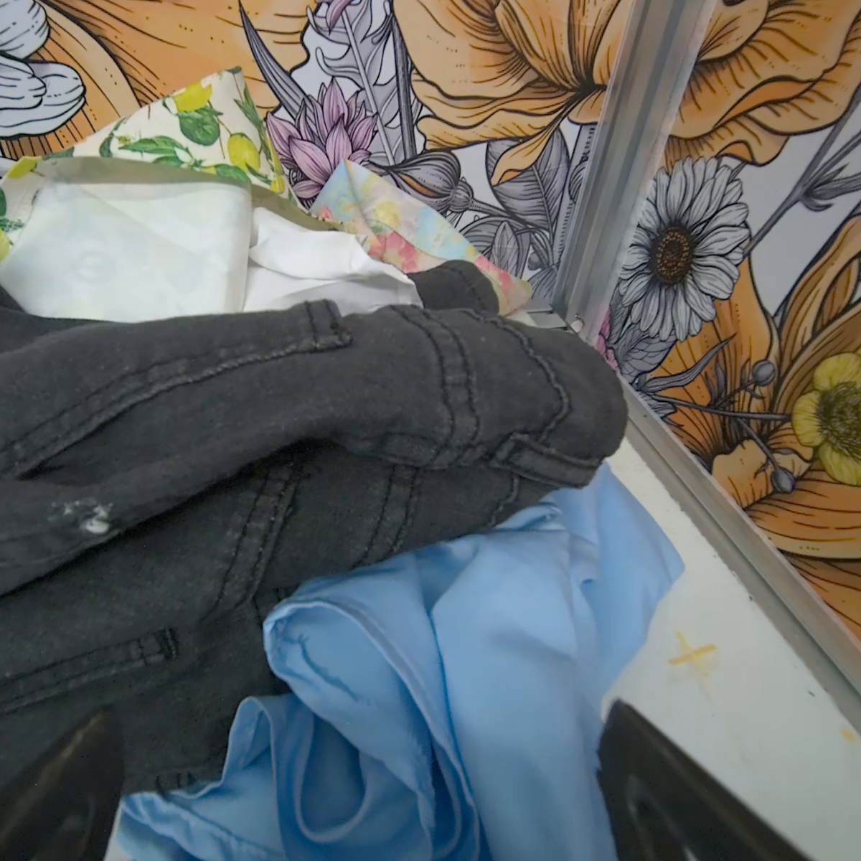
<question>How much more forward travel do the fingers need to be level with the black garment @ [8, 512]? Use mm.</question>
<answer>about 33 mm</answer>
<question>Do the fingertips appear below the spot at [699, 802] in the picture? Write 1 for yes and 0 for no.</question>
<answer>0</answer>
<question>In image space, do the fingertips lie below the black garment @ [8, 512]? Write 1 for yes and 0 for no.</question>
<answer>1</answer>
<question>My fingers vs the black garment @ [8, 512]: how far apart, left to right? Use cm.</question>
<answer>left 8 cm</answer>
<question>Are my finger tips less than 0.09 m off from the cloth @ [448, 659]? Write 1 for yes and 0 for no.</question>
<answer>1</answer>
